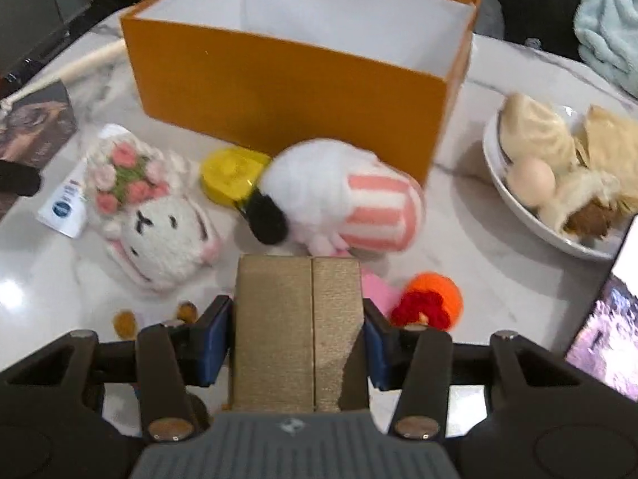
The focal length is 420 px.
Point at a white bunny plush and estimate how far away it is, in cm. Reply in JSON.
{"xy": [157, 217], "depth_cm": 26.3}
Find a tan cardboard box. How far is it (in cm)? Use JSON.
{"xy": [297, 328], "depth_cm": 11.8}
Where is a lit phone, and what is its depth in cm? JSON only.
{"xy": [630, 307], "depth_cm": 21.3}
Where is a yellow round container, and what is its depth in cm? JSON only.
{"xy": [228, 171], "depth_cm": 33.4}
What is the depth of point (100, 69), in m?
0.503
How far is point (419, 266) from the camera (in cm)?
29.5
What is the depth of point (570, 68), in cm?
49.7
